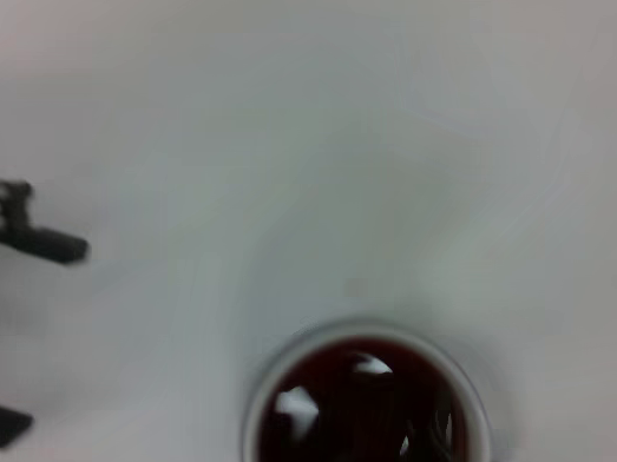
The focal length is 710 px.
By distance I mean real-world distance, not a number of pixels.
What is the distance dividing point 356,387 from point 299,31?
173 mm

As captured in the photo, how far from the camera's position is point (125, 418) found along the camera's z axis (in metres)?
0.312

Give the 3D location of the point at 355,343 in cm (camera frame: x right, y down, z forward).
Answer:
(1.9, 4.5, 28.3)

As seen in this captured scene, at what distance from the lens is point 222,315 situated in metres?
0.320

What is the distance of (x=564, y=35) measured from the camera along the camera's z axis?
34.5 centimetres

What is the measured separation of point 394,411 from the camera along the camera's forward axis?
0.286 metres

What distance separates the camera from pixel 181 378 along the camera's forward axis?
31.5 cm

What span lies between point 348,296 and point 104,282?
11.0 cm

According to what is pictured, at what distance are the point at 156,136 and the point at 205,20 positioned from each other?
63 mm

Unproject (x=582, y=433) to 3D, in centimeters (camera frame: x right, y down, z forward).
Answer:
(11.8, 8.8, 30.7)

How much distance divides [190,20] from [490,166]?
0.160 meters

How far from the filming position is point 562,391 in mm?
311

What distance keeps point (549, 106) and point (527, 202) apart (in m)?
0.048

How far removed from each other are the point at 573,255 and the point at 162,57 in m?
0.214

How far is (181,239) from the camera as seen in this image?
32.8 centimetres

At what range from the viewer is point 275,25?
1.148 ft

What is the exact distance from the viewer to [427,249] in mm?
325

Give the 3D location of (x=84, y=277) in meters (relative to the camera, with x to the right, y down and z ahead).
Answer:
(-0.101, 0.021, 0.325)
